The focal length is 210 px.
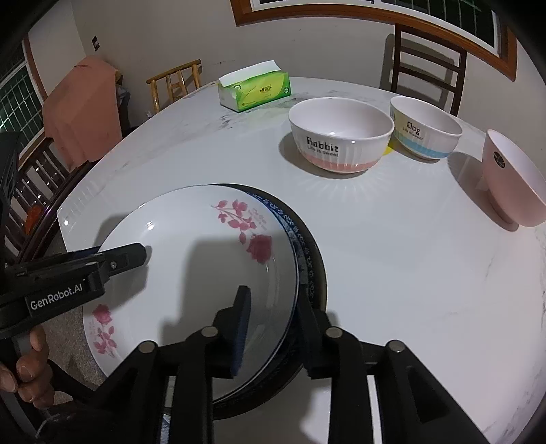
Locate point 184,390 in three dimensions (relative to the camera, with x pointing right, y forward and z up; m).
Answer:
(-0.025, 0.046, -0.045)

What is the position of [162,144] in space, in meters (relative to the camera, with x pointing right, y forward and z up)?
(-0.210, 0.346, 0.180)

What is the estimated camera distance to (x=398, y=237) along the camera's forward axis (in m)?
0.16

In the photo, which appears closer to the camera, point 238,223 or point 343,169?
point 238,223

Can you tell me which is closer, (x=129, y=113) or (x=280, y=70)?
(x=280, y=70)

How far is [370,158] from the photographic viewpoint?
0.17m

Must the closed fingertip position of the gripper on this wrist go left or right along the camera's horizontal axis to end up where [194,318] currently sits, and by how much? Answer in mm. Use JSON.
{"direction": "left", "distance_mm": 56}

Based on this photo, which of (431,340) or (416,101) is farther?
(416,101)

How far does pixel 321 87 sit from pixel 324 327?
53.5 cm

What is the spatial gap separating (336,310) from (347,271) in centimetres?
3.3

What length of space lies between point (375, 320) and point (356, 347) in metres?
0.08

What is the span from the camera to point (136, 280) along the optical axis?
6.00 inches

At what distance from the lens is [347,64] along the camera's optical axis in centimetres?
73.2

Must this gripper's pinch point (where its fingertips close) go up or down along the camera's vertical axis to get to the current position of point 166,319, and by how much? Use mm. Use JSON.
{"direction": "down", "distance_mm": 28}

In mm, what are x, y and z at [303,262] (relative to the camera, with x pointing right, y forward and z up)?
(21, 127, -16)

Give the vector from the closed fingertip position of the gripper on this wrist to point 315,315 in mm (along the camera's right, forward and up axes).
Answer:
(20, -40, 1)

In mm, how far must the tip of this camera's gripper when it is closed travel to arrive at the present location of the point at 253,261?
29

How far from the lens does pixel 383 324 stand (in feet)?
0.42

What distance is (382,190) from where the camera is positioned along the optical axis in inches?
7.77

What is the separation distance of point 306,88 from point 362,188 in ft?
1.23

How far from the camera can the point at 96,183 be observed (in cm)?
33.6

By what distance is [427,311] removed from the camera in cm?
12.4

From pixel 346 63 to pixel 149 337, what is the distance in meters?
1.22

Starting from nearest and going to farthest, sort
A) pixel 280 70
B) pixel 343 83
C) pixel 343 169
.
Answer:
pixel 343 169 < pixel 280 70 < pixel 343 83

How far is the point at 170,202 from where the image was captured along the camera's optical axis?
17.3cm

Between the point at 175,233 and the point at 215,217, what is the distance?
41mm

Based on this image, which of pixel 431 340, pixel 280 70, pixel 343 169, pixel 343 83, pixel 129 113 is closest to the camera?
pixel 431 340
